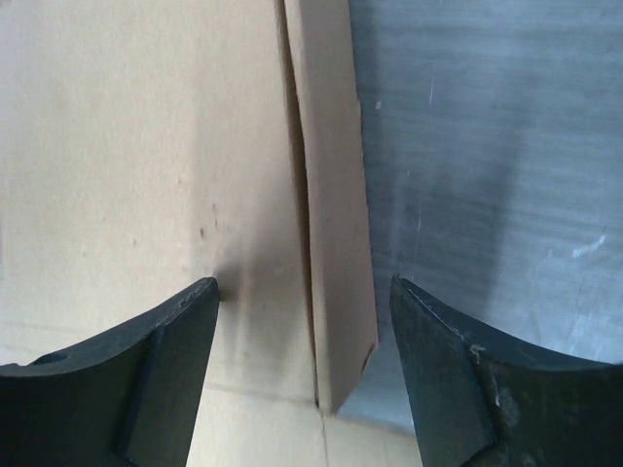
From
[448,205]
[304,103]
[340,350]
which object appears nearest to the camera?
[304,103]

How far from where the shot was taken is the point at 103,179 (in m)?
0.164

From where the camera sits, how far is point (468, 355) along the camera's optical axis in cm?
7.7

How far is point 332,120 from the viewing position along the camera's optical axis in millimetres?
137

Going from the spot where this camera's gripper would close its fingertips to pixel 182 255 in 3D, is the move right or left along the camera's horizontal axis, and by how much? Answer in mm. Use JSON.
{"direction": "left", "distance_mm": 47}

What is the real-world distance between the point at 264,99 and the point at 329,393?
106 millimetres

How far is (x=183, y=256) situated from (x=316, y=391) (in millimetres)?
73

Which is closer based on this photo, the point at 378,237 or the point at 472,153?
the point at 472,153

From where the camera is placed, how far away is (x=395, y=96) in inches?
6.53

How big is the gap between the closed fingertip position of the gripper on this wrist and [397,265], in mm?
54

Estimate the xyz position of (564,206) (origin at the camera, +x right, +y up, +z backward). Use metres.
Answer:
(0.099, 0.012, -0.146)

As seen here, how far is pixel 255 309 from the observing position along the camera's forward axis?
14.4 centimetres

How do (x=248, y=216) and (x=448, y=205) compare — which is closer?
(x=248, y=216)

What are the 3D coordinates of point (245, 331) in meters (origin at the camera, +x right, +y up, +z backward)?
(-0.023, -0.036, -0.148)

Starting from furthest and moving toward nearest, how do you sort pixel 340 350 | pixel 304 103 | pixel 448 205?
1. pixel 448 205
2. pixel 340 350
3. pixel 304 103

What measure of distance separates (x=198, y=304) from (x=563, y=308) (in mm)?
141

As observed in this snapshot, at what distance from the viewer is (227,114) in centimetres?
13.4

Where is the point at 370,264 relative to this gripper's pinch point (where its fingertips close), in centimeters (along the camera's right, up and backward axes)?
(3.0, 0.6, -1.9)

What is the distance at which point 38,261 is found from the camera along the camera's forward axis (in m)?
0.189

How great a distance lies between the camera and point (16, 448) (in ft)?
0.172

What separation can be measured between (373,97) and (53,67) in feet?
0.466

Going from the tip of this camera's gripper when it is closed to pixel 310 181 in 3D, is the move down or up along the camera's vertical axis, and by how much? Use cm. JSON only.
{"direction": "up", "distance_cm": 3.7}

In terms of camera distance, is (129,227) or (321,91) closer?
(321,91)

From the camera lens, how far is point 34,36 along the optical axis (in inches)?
6.61

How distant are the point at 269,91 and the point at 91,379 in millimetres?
98

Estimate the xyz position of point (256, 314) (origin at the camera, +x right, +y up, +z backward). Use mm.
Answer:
(-19, -29, -144)

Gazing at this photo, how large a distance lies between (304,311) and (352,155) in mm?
65
